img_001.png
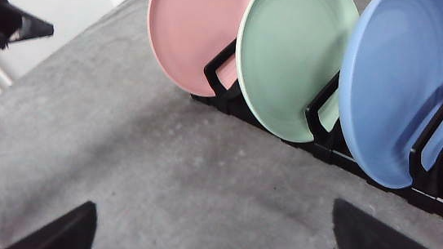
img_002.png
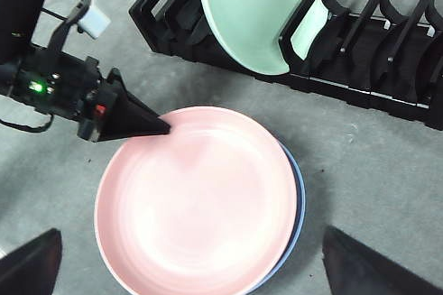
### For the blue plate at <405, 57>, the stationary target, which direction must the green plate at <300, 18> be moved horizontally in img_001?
right

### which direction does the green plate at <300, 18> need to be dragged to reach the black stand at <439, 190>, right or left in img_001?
right

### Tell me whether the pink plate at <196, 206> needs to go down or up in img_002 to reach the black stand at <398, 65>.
up

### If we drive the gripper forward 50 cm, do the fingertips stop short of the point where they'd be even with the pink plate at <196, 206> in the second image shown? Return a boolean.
false

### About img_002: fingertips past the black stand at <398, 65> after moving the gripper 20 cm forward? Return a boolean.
false

